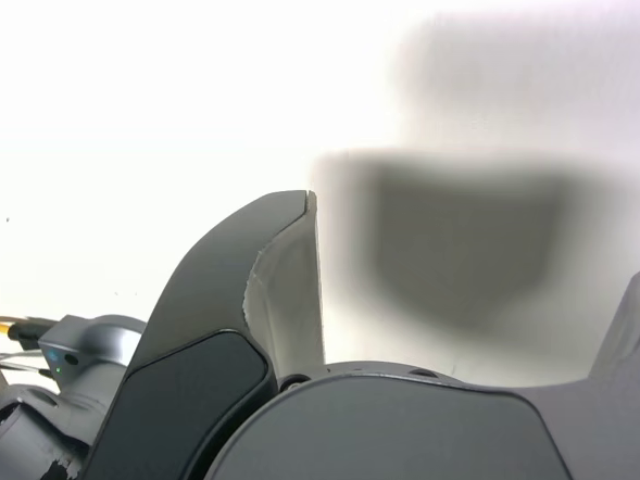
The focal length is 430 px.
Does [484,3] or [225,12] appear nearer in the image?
[484,3]

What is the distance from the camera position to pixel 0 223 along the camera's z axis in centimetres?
28.5

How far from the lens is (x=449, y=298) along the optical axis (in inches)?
9.06

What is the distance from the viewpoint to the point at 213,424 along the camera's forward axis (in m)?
0.061

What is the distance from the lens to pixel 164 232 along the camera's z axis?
254mm

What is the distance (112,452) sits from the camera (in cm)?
5.9

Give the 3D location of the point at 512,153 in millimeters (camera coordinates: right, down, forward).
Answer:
(84, -38, 185)

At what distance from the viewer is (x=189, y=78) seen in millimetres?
202

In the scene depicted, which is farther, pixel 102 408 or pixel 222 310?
pixel 102 408

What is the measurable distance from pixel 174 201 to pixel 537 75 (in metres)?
0.189

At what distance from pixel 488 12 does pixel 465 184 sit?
0.232ft

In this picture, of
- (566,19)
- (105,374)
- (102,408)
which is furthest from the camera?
(105,374)

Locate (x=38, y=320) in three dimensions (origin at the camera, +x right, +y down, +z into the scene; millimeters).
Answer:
(-223, 64, 329)

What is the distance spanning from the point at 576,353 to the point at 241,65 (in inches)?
8.91

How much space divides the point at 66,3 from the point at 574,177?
9.70 inches

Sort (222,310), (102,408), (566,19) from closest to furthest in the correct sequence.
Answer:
(222,310) → (566,19) → (102,408)

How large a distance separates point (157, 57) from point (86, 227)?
12.7cm

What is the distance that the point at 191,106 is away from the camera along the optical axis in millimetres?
209

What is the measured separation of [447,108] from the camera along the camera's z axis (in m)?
0.182

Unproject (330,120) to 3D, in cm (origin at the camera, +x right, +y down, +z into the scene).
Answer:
(0.5, -5.6, 19.6)

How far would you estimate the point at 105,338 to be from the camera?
0.964 ft

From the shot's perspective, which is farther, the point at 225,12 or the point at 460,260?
the point at 460,260

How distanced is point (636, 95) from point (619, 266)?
79mm
